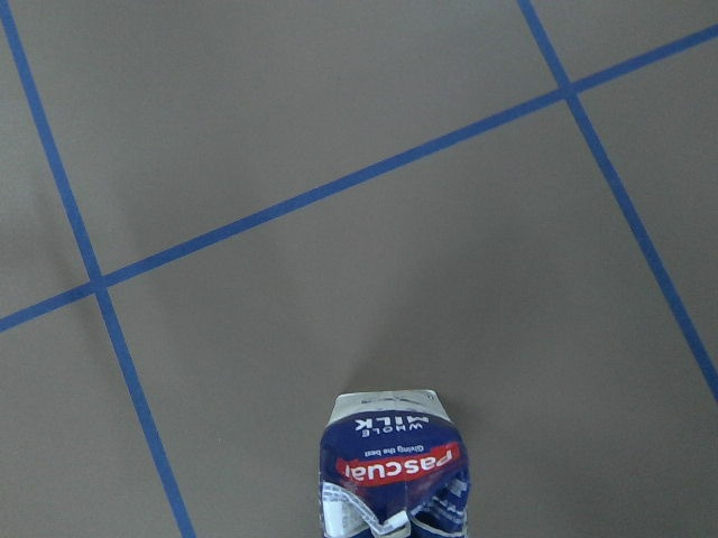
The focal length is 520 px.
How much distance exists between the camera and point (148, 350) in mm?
387

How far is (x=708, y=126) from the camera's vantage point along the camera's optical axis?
1.237ft

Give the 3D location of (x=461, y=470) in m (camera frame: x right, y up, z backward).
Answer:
(0.051, -0.100, -0.262)

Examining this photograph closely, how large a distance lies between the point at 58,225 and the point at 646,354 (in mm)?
443

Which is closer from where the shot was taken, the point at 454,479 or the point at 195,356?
the point at 454,479

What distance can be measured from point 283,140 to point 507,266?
191 mm

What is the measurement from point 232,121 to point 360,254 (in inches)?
5.62

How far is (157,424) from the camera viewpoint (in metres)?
0.38

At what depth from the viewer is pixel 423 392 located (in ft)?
1.19

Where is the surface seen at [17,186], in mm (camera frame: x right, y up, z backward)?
(-266, 67, -405)

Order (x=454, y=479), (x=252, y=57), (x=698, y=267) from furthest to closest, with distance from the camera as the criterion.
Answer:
1. (x=252, y=57)
2. (x=698, y=267)
3. (x=454, y=479)

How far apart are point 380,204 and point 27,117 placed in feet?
0.94

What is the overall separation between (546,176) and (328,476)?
0.26m

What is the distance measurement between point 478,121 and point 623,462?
26.2 cm

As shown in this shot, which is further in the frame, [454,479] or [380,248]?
[380,248]

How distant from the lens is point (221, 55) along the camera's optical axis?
405mm

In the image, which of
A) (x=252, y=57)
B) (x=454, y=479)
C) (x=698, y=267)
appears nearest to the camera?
(x=454, y=479)

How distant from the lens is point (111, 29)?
0.41 m

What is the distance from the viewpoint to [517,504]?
0.36m

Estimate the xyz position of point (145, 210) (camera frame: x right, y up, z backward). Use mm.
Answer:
(-163, 47, -397)

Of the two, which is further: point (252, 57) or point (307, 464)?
point (252, 57)

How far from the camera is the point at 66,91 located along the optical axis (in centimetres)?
41.0

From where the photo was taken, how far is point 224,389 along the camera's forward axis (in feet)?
1.25
